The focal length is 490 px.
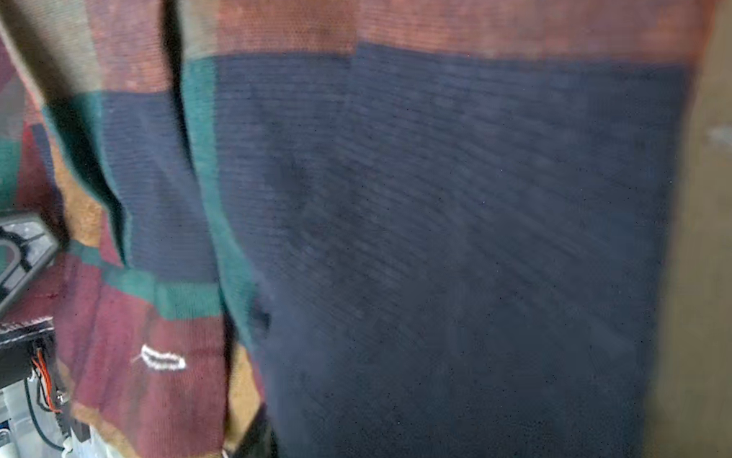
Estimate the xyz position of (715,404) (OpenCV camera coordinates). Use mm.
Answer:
(45, 20, 67)

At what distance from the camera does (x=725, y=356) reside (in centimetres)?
6.5

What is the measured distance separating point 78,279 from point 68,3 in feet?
0.347

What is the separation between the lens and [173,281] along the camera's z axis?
12.8 cm

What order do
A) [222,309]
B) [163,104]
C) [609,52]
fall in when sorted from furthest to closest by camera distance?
[222,309] > [163,104] > [609,52]

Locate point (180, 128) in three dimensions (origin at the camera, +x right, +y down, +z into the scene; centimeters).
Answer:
(-3.8, -1.9, 9.6)

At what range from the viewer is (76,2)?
4.12 inches

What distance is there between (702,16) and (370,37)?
0.126 ft

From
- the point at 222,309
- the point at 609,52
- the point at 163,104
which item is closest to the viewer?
the point at 609,52

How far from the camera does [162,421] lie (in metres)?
0.142

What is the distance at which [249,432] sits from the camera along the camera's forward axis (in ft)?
0.283

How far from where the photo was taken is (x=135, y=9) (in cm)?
8.9

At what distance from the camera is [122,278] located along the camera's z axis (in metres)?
0.150

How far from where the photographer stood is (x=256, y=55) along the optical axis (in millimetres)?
75

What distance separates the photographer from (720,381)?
2.61 inches

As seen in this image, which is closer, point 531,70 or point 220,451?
point 531,70

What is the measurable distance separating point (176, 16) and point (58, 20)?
2.09 inches

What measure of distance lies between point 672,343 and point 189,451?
0.412 ft

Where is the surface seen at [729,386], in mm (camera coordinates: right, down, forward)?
(45, 18, 66)

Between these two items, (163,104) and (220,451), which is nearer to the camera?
(163,104)

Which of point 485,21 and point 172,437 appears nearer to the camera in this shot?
point 485,21

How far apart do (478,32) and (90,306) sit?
6.71 inches
